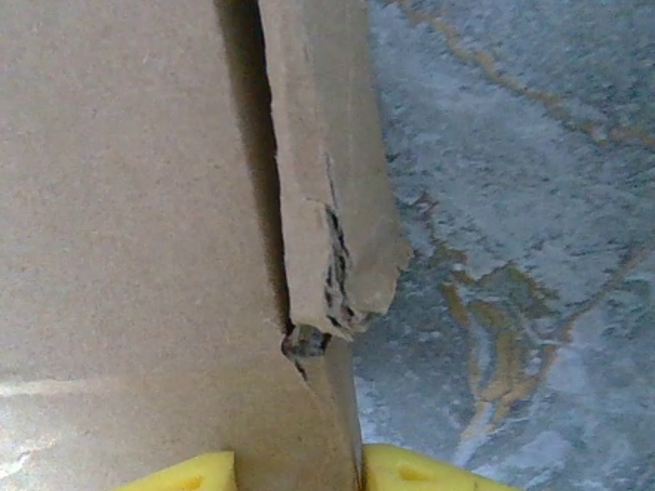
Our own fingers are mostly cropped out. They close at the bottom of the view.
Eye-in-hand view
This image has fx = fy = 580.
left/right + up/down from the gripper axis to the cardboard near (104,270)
1.2 in to the left, 1.2 in up.
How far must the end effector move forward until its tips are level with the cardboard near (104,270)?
Approximately 0.5 in.
